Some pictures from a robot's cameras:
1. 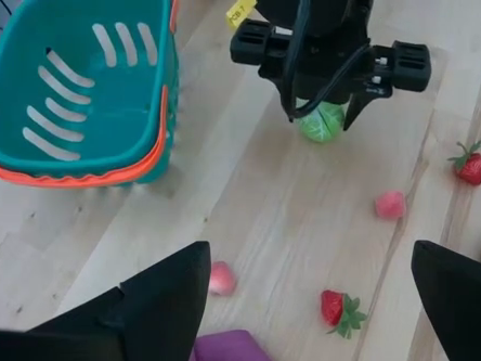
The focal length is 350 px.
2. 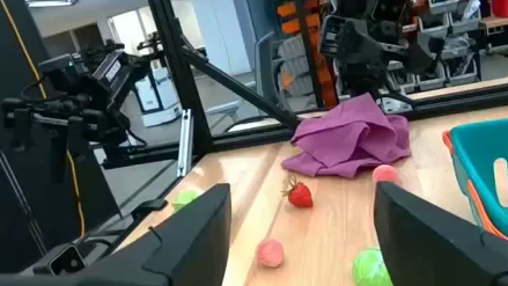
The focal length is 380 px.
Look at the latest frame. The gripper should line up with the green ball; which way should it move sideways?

right

